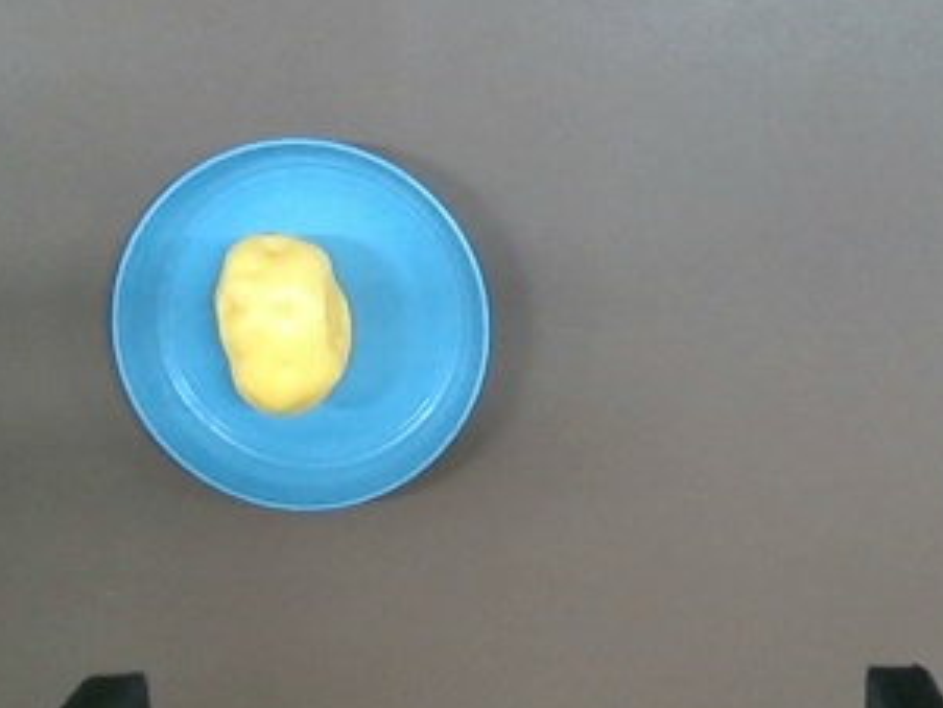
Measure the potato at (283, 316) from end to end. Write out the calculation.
True size ≈ 9.0 cm
Edges: (267, 236), (302, 411)
Size in the image = √((302 - 267)² + (411 - 236)²) = 178 px
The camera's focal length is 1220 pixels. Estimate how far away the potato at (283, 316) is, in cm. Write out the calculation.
Depth = focal length · true size / size in the image = 1220 · 9.0 / 178 = 61.7 cm
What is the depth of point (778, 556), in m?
0.67
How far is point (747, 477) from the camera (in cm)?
66.8
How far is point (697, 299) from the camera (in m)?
0.66
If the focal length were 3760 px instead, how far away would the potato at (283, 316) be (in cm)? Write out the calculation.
Depth = focal length · true size / size in the image = 3760 · 9.0 / 178 = 190.1 cm
